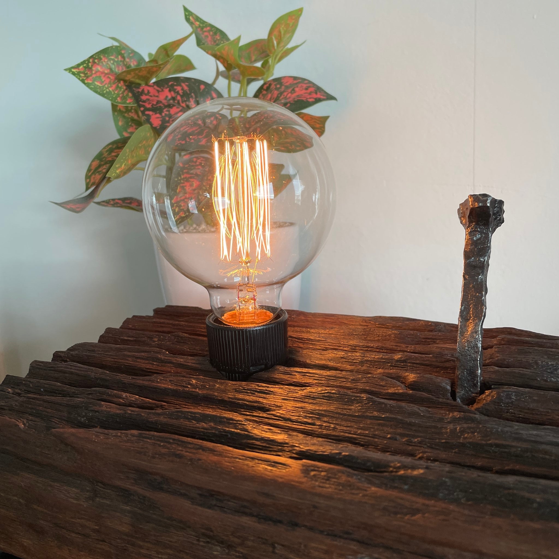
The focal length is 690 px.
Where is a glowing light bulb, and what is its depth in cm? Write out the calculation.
Location: (240, 203)
Edge pixels: (229, 99), (250, 327)
Span in pixels = sqrt((250 - 229)^2 + (327 - 99)^2) = 229 px
True span: about 11.7 cm
Depth = focal length * true span / span in pixels = 690 * 11.7 / 229 = 35.3 cm
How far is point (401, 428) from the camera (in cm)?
28.2
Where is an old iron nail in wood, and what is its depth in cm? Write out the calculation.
Location: (474, 289)
Edge pixels: (466, 403), (482, 194)
Span in pixels = sqrt((482 - 466)^2 + (403 - 194)^2) = 210 px
True span: about 9.7 cm
Depth = focal length * true span / span in pixels = 690 * 9.7 / 210 = 31.9 cm
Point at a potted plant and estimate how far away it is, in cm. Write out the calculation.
Location: (175, 97)
Edge pixels: (81, 211), (296, 9)
Span in pixels = sqrt((296 - 81)^2 + (211 - 9)^2) = 295 px
True span: about 18.0 cm
Depth = focal length * true span / span in pixels = 690 * 18.0 / 295 = 42.1 cm
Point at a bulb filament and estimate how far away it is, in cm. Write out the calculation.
Location: (242, 218)
Edge pixels: (239, 137), (247, 325)
Span in pixels = sqrt((247 - 239)^2 + (325 - 137)^2) = 188 px
True span: about 9.8 cm
Depth = focal length * true span / span in pixels = 690 * 9.8 / 188 = 36.0 cm
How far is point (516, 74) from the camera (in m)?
0.439
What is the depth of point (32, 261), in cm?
53.5
